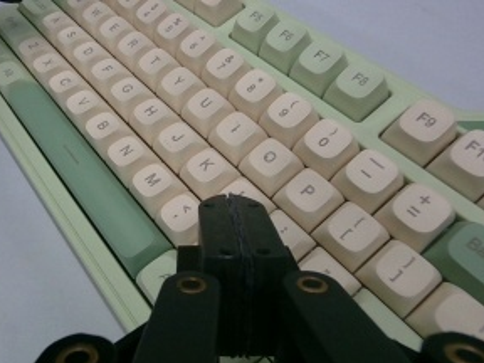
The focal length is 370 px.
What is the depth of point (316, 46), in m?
0.149
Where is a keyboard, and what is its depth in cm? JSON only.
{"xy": [165, 103], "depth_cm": 16.5}
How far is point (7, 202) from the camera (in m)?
0.179
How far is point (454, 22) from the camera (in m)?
0.192
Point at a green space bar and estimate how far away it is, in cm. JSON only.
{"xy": [135, 239], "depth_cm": 13.0}
